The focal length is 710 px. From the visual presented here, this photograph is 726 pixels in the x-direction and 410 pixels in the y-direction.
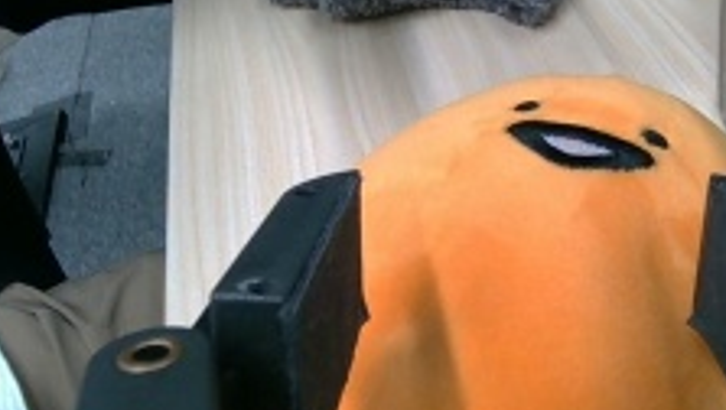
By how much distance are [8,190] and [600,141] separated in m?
0.479

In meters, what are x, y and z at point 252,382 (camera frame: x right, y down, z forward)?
(-0.010, 0.017, 0.071)

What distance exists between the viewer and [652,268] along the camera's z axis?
0.091 meters

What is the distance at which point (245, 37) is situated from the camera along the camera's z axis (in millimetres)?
353

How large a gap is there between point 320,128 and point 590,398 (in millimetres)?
216

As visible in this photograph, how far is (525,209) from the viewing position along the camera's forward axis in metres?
0.114

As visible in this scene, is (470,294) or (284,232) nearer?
(284,232)

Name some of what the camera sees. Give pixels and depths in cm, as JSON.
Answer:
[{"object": "orange plush toy", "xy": [555, 320], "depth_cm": 10.2}]

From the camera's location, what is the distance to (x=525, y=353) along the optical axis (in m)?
0.101

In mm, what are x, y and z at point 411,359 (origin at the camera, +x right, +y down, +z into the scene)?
(7, 20, 94)

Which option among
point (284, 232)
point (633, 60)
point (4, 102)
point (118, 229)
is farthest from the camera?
point (4, 102)

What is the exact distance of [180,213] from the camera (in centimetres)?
28.7

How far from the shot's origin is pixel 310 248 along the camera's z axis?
0.079m

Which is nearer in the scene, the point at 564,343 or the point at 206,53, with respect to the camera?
the point at 564,343

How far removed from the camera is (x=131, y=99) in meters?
1.497

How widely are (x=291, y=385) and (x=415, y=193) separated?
62 millimetres

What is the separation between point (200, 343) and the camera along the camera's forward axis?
2.70 inches

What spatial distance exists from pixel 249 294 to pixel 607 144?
80 millimetres
